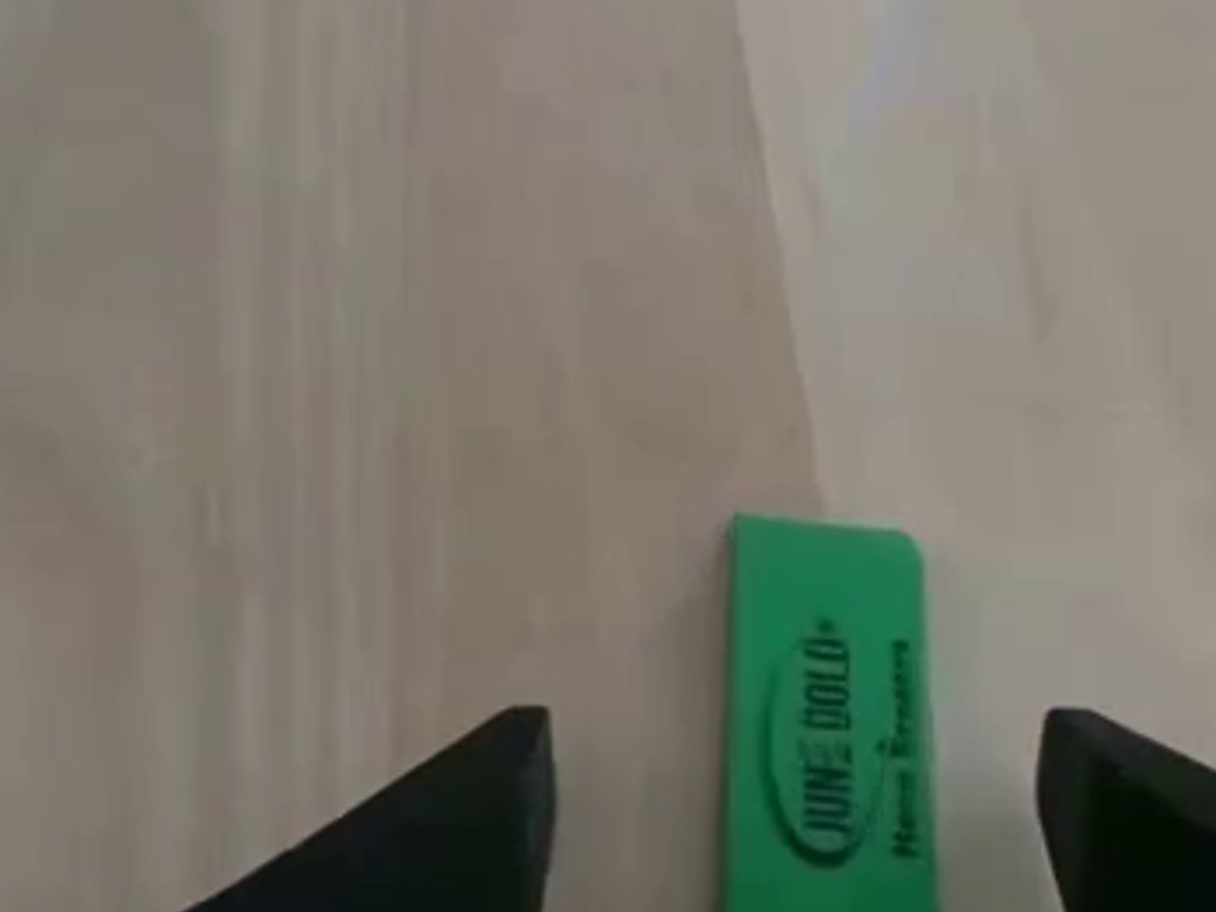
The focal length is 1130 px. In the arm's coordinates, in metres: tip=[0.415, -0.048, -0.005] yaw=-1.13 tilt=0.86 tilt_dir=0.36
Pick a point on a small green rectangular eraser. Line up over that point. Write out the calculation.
Small green rectangular eraser: at (829, 725)
Where the gripper would land: (793, 749)
Offset right in the picture ≈ 0.004 m
Offset up in the picture ≈ 0.003 m
Picture right, in the arm's axes = (cos(yaw), sin(yaw)) = (cos(-1.13), sin(-1.13)) = (0.427, -0.904)
Picture up, in the arm's axes = (-sin(yaw), cos(yaw)) = (0.904, 0.427)
Move = offset right * picture right + offset up * picture up = 0.004 * (0.427, -0.904) + 0.003 * (0.904, 0.427) = (0.004, -0.002) m
Goal = tip + move = (0.415, -0.048) + (0.004, -0.002) = (0.419, -0.050) m
Length of the move = sqrt(0.004^2 + (-0.002)^2) = 0.004 m
Lined up before the move (within 0.02 m)? 0.004 < 0.02, so yes
